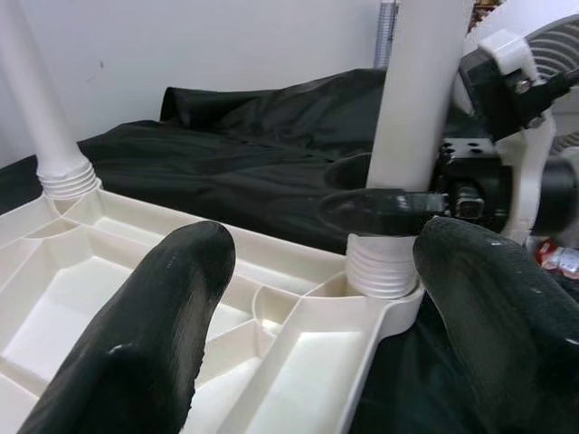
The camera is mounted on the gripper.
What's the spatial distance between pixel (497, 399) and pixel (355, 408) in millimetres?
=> 161 millimeters
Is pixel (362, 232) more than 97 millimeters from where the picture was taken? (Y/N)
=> Y
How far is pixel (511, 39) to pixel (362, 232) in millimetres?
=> 119 millimeters
